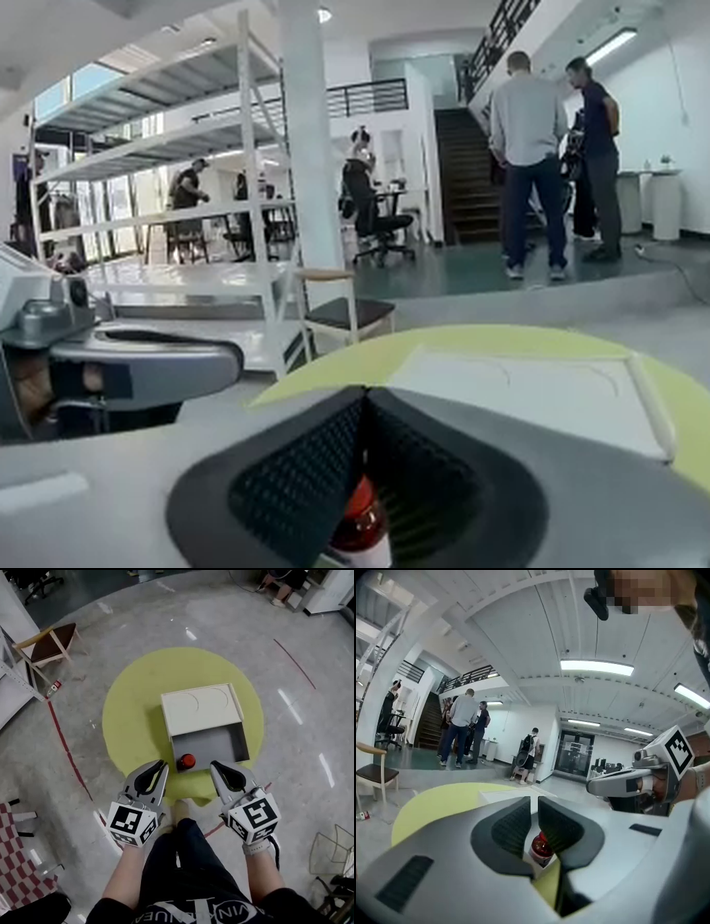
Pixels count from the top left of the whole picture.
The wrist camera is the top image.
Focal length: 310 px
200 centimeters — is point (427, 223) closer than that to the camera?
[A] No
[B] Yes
A
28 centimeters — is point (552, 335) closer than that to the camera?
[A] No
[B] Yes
A
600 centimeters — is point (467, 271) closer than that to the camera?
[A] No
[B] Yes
B
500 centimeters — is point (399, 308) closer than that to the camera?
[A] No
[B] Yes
B
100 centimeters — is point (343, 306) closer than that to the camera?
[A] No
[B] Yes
A
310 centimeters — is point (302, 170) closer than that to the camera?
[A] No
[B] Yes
B
